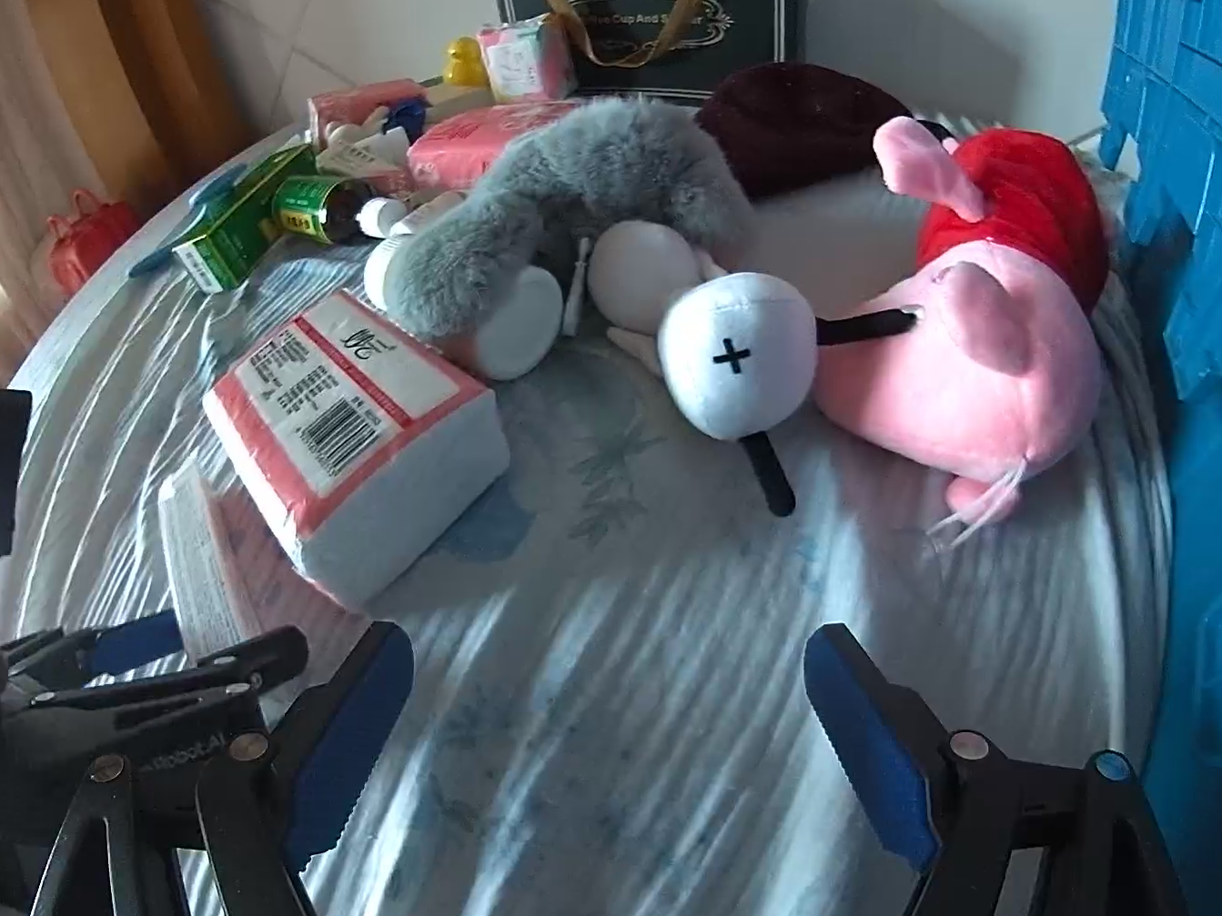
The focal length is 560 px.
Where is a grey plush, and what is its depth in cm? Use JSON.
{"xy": [611, 162], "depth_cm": 21.3}
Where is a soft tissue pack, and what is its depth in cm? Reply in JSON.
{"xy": [358, 441], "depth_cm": 17.4}
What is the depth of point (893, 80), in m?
0.439
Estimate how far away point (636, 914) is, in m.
0.124
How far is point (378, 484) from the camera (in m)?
0.171
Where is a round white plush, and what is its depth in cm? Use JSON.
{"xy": [738, 343], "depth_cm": 16.5}
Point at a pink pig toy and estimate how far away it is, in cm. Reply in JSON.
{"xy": [991, 388], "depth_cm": 14.0}
